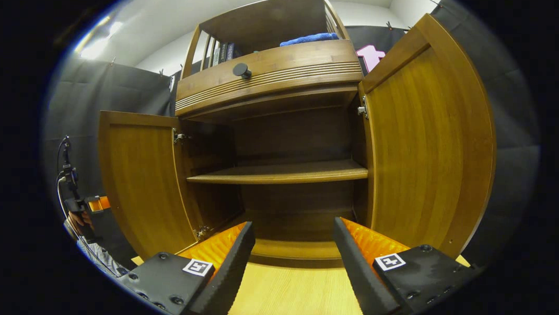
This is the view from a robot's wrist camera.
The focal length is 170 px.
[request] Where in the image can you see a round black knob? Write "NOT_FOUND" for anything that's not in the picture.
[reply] 241,69
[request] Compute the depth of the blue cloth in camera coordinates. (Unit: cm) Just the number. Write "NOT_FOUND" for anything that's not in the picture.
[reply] 36.9
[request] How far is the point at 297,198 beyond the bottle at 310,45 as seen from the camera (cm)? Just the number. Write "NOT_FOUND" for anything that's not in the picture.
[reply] NOT_FOUND
